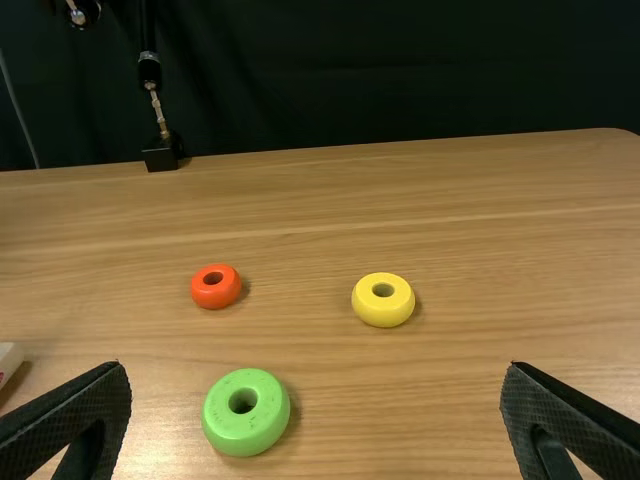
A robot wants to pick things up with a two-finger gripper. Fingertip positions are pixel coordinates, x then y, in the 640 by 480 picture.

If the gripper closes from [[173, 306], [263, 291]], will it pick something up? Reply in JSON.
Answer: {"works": true}

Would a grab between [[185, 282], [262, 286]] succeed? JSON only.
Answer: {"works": true}

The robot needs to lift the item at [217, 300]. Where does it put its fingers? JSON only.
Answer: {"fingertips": [[181, 303], [253, 281]]}

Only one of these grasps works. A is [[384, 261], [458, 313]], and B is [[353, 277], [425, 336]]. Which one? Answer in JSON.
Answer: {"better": "B", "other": "misses"}

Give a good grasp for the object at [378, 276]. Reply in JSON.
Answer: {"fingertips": [[339, 303], [428, 309]]}

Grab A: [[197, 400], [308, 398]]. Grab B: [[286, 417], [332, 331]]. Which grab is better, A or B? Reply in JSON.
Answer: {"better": "A", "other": "finger_hits_object"}

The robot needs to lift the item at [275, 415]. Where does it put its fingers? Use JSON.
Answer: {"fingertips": [[188, 442], [304, 394]]}

